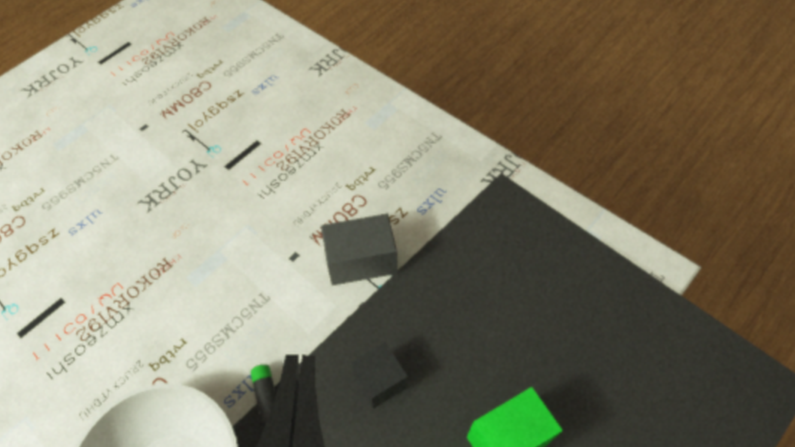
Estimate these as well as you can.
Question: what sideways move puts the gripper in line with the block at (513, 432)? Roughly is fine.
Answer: 12 centimeters right

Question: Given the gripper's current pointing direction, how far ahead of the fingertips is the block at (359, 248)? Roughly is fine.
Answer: 28 centimeters

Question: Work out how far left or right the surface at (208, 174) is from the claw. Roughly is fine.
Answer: 12 centimeters left

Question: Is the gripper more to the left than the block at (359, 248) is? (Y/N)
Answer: Y

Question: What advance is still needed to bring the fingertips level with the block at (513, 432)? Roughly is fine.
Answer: 16 centimeters

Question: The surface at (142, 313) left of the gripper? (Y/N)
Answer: Y

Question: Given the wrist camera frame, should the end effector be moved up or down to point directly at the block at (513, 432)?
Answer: Down

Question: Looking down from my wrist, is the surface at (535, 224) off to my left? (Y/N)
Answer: N

